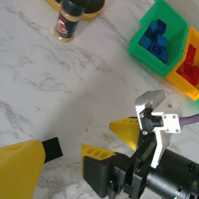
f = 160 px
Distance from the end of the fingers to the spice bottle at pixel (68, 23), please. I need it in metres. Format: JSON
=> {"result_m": 0.276}
